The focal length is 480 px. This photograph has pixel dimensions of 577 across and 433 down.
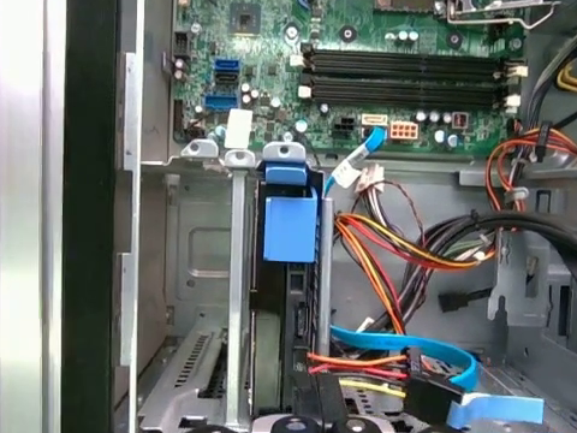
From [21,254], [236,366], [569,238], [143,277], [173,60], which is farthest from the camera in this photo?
[21,254]

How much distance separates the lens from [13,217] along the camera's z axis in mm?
349

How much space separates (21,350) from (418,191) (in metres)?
0.319

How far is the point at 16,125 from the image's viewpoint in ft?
1.132

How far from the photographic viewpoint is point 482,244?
1.004 feet

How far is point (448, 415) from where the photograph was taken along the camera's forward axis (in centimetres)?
14.4

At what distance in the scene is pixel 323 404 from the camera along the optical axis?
0.134 metres

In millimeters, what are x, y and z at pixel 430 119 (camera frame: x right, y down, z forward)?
(97, -66, 322)

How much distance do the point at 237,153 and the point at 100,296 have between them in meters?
0.076

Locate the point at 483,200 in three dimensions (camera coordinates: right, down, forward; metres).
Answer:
(0.143, -0.012, 0.347)

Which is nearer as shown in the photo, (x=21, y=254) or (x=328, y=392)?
(x=328, y=392)

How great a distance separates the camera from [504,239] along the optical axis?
11.67 inches

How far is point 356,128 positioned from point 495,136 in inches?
3.91

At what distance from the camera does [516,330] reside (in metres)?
0.335

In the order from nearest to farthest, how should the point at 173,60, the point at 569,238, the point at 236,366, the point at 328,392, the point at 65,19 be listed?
the point at 328,392
the point at 65,19
the point at 236,366
the point at 569,238
the point at 173,60

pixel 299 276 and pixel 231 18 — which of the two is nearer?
pixel 299 276

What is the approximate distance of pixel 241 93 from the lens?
327 millimetres

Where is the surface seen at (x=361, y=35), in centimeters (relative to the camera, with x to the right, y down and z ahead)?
(5.0, -12.6, 32.7)

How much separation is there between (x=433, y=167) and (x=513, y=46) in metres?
0.100

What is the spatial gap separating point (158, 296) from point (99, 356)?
0.454ft

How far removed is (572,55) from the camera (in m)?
0.314

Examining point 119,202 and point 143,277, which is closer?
point 119,202

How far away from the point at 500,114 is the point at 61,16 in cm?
32.3
